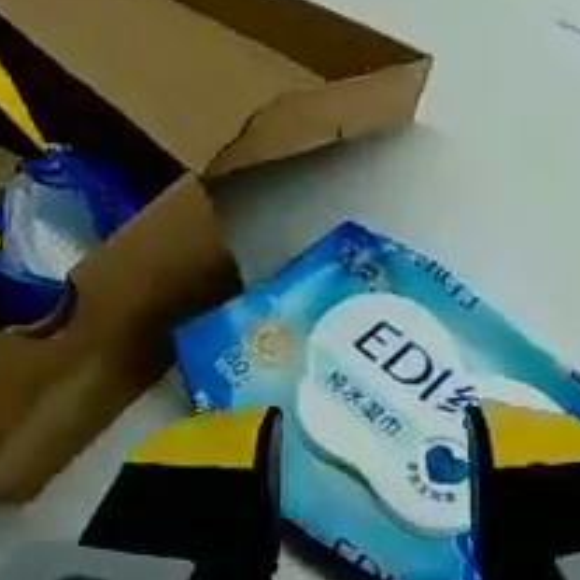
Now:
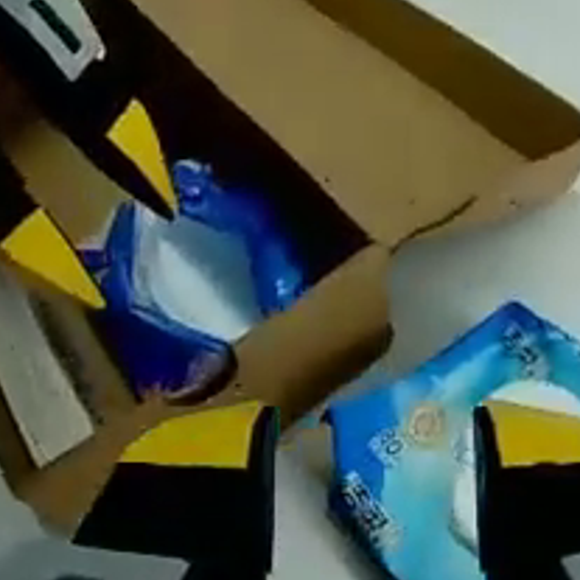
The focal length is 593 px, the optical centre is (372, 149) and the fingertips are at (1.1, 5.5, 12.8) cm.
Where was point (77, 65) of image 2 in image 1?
out of view
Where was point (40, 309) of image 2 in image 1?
out of view
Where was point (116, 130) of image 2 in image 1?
out of view
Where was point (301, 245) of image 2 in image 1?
[142, 196]
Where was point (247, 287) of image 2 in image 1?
[96, 236]
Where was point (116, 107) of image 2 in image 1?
out of view
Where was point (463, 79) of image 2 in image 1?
[297, 37]
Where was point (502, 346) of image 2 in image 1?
[340, 264]
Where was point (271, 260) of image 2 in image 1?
[120, 214]
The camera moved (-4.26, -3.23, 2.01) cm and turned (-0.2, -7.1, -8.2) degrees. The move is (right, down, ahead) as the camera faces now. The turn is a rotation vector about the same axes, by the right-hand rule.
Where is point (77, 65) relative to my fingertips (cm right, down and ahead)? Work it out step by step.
Match in image 1: out of view, so can't triangulate
Depth ≈ 19.7 cm
Right of the camera ≈ -10.9 cm
Down from the camera ≈ -3.1 cm
Offset = (right, down, depth) − fingertips = (-10.9, -3.1, 19.7) − (1.1, 5.5, 12.8) = (-12.0, -8.6, 6.9) cm
Would closing now pinch that exact spot? no
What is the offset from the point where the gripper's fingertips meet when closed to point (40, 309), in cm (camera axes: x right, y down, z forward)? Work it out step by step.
Match in image 1: out of view, so can't triangulate
Depth ≈ 22.0 cm
Right of the camera ≈ -14.3 cm
Down from the camera ≈ 6.9 cm
Offset = (right, down, depth) − fingertips = (-14.3, 6.9, 22.0) − (1.1, 5.5, 12.8) = (-15.4, 1.4, 9.2) cm
Would closing now pinch that exact spot? no
